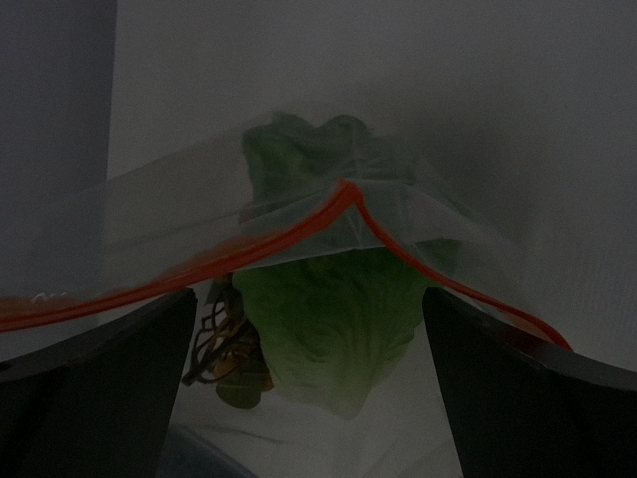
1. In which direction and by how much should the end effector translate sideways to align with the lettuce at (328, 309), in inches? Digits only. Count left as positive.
-0.3
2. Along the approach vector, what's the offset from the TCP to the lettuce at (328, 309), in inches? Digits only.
0.6
